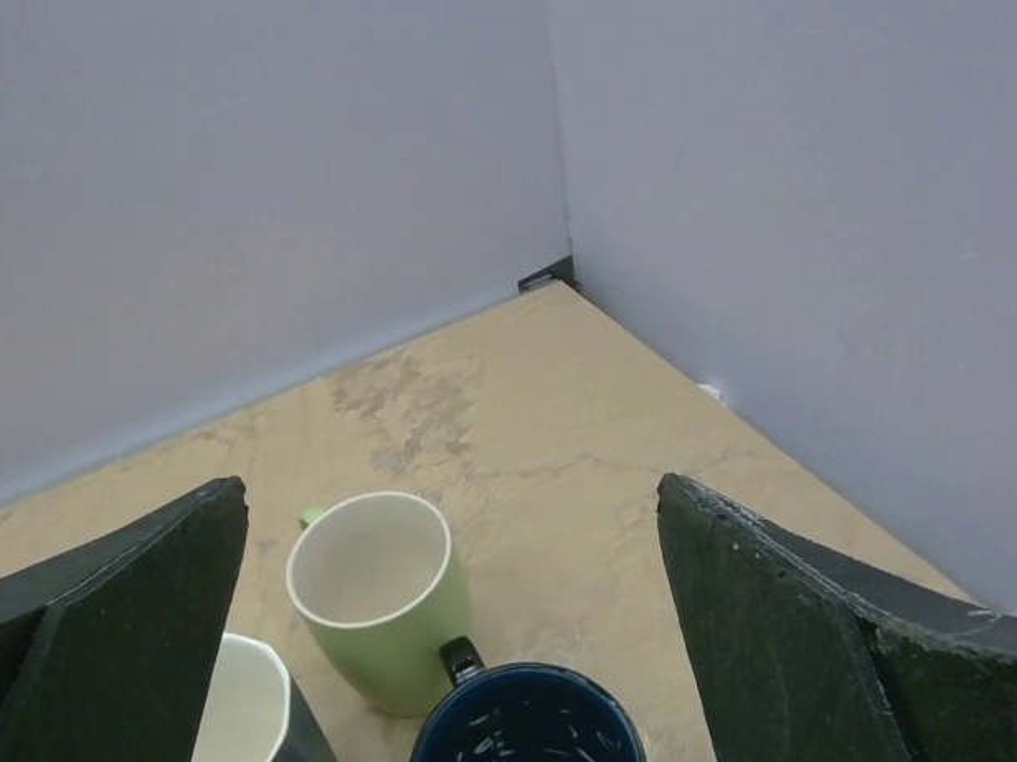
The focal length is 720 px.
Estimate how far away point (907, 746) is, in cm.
6.9
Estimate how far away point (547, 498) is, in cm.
48.3
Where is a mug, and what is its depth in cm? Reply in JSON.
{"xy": [529, 729], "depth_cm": 30.7}
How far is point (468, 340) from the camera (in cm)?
65.4
